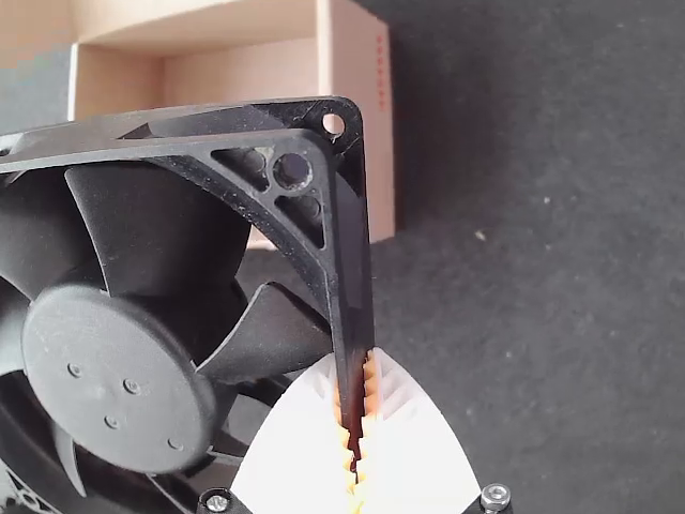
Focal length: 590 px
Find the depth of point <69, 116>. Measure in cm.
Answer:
31.1 centimetres
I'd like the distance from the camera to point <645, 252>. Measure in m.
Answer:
0.286 metres
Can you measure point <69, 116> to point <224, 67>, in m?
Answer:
0.112 metres
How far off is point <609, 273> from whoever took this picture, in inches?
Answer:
11.6 inches
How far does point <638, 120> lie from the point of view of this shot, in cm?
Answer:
27.8 centimetres
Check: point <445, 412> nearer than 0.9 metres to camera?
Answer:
Yes
